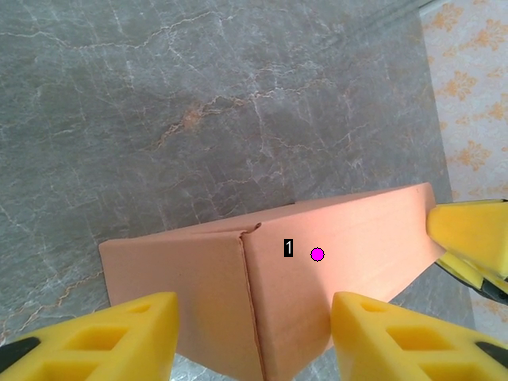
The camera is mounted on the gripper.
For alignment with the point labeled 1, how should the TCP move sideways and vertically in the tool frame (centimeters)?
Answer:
Right 2.0 cm, up 1.2 cm.
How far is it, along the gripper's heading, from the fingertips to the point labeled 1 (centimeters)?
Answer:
1.0 cm.
